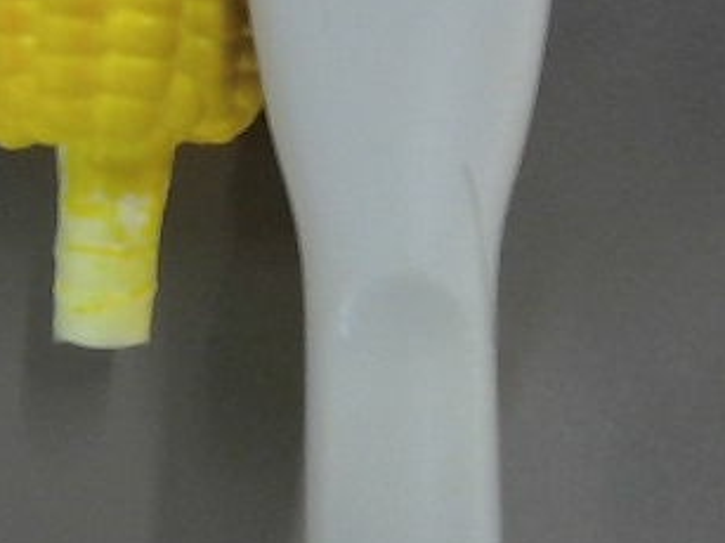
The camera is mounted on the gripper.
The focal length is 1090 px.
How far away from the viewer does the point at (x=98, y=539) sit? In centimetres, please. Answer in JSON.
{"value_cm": 19.3}

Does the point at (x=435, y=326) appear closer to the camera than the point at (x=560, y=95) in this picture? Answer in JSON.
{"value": true}

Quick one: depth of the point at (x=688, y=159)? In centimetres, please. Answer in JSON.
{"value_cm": 18.5}

